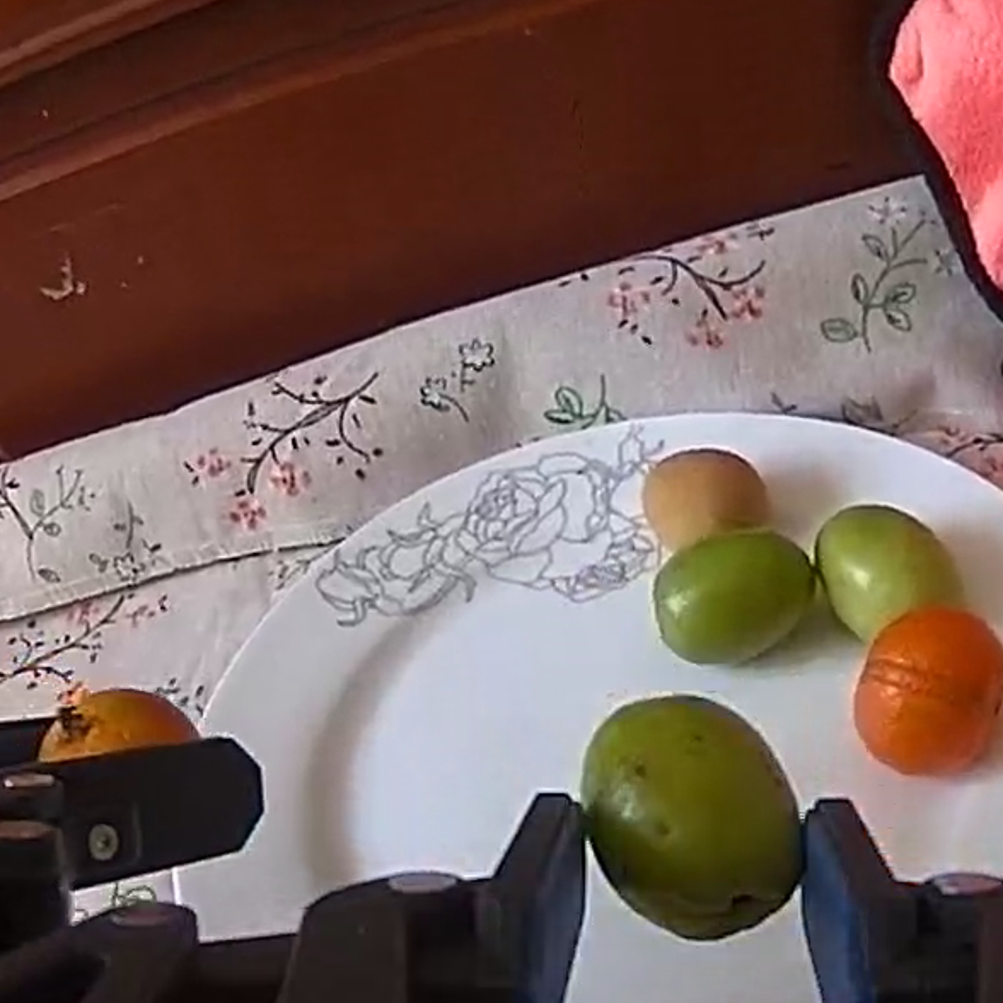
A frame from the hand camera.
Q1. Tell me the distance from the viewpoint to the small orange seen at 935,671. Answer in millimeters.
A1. 232

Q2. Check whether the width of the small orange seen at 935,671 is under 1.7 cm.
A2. No.

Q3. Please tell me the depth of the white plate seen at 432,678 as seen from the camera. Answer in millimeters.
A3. 295

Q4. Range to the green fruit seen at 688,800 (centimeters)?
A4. 13.8

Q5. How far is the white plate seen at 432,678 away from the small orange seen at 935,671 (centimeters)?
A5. 12.4

